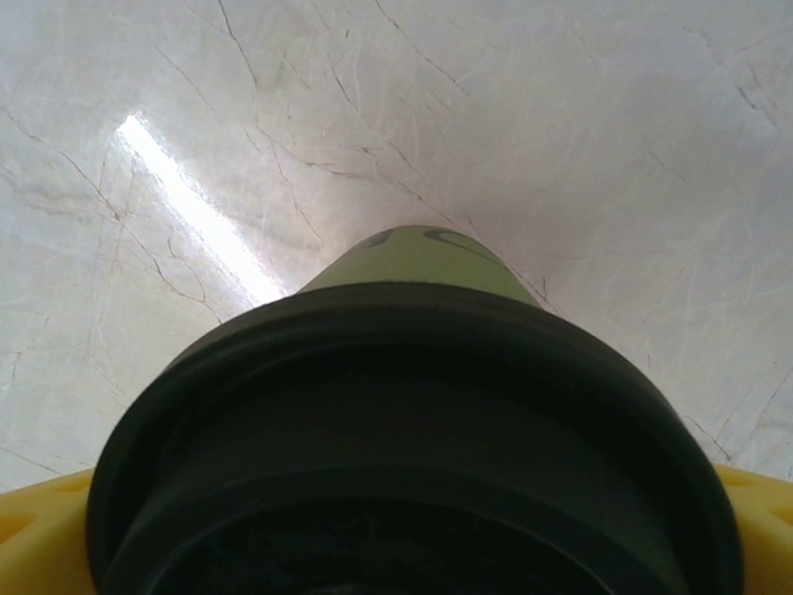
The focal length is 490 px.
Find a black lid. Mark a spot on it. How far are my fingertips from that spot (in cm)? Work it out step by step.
Where the fingertips would meet: pixel (398, 482), depth ~ 9.3 cm
Black lid: pixel (409, 434), depth ~ 4.8 cm
Forward = object depth - fingertip depth = 4.8 - 9.3 = -4.5 cm
Right of the fingertips ~ 0.0 cm
Down from the fingertips ~ -2.2 cm
Straight-line distance = sqrt(forward**2 + right**2 + down**2) = sqrt((-4.5)**2 + 0.0**2 + (-2.2)**2) = 5.0 cm
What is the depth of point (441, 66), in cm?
14.1
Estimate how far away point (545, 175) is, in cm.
15.0
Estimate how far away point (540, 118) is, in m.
0.14
